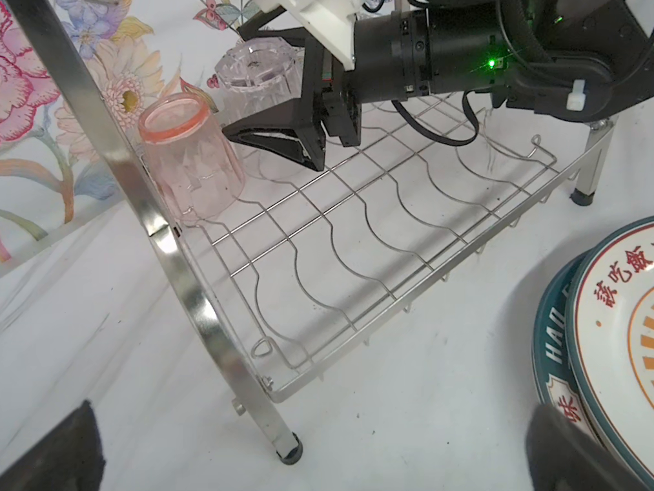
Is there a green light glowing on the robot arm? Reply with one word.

Yes

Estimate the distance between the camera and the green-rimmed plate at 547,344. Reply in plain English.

11.4 in, roughly.

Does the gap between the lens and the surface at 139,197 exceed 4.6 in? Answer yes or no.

yes

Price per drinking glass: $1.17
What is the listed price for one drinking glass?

$1.17

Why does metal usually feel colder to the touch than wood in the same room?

Metal conducts heat away from your skin faster than wood does.

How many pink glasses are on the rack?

Just one

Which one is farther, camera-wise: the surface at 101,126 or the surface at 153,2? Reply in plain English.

Looks like the surface at 153,2.

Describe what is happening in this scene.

A black robot gripper is reaching over a metal wire dish rack that holds upside-down clear and pink glasses. The rack stands on a white surface with a colourful floral pattern behind it. Round plates with Chinese characters sit stacked on the right.

